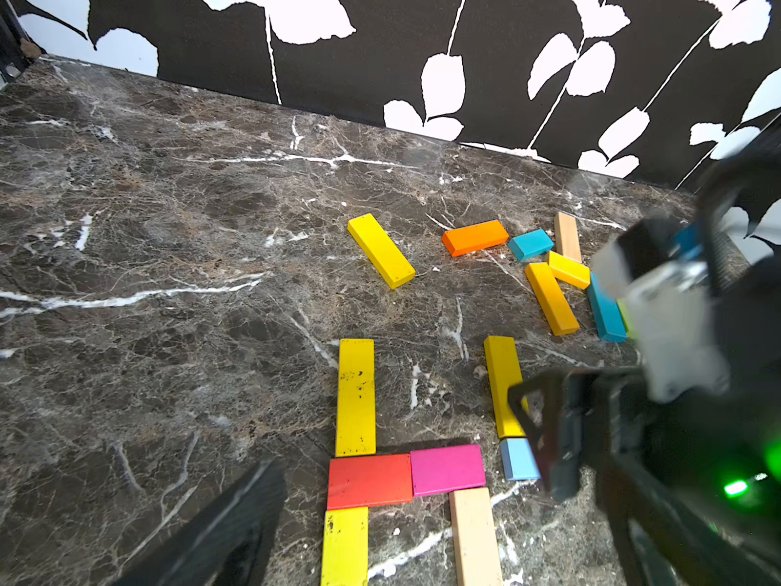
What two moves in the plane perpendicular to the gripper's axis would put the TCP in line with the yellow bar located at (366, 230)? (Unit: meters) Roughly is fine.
left 0.08 m; down 0.03 m
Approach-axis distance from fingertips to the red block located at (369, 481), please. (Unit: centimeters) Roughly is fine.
around 9 cm
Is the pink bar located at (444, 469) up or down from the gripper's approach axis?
down
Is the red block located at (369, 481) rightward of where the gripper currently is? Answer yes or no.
no
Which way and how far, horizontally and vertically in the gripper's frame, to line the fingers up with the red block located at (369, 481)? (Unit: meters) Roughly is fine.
left 0.05 m; down 0.14 m
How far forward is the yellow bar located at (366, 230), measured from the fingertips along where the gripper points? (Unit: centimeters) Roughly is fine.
around 29 cm
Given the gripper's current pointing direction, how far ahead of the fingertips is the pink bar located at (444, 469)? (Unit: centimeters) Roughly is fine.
around 11 cm
